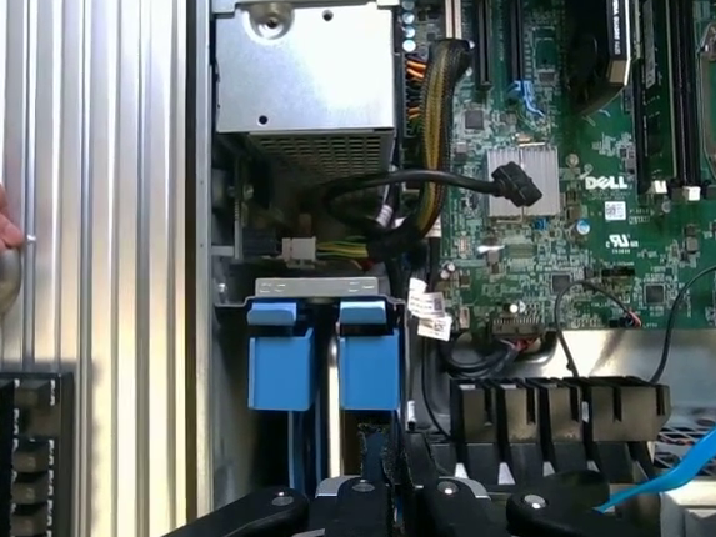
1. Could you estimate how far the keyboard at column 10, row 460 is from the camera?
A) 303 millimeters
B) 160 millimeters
A
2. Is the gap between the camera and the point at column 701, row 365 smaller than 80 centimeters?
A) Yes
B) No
A
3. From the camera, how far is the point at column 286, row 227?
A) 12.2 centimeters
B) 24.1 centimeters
B
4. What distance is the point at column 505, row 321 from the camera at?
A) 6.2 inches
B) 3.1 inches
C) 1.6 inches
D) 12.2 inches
D
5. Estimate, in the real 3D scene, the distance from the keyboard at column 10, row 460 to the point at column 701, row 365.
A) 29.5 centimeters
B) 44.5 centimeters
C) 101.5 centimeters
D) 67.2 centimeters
B
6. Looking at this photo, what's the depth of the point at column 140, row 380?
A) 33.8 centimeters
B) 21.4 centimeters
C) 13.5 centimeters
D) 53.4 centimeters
A
